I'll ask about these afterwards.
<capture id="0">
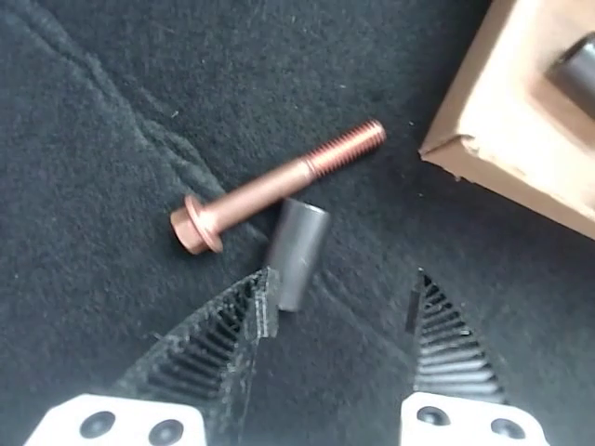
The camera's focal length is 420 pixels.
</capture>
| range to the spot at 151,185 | 144 mm |
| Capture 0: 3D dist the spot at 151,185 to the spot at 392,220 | 84 mm |
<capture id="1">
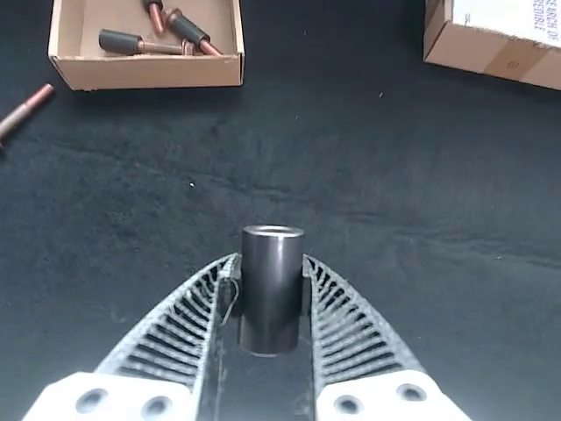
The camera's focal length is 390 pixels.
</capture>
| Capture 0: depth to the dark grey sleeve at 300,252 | 130 mm |
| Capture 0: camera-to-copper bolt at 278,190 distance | 136 mm |
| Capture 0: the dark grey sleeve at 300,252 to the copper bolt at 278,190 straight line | 22 mm |
